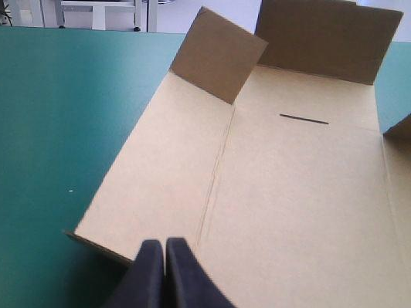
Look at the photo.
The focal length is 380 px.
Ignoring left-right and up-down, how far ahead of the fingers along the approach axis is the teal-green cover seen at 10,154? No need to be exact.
31 cm.

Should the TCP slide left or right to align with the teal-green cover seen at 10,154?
Left.

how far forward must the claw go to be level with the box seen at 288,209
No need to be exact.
20 cm.

